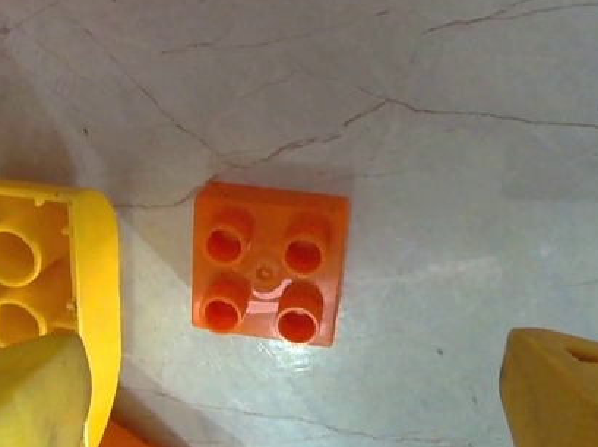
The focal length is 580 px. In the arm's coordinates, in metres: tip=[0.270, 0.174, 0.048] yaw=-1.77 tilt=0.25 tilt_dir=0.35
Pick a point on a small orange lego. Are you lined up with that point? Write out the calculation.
Small orange lego: at (269, 246)
Going straight down, the gripper lands at: (308, 289)
Error right in the image ≈ -0.009 m
Error up in the image ≈ 0.007 m
Image right, in the arm's axes = (cos(yaw), sin(yaw)) = (cos(-1.77), sin(-1.77)) = (-0.198, -0.980)
Image up, in the arm's axes = (-sin(yaw), cos(yaw)) = (0.980, -0.198)
Move = error right × image right + error up × image up = -0.009 × (-0.198, -0.980) + 0.007 × (0.980, -0.198) = (0.009, 0.007) m
New position = tip + move = (0.270, 0.174) + (0.009, 0.007) = (0.279, 0.181) m
Length of the move = √(0.009² + 0.007²) = 0.011 m
Lined up (within 0.02 m)? 0.011 < 0.02, so yes
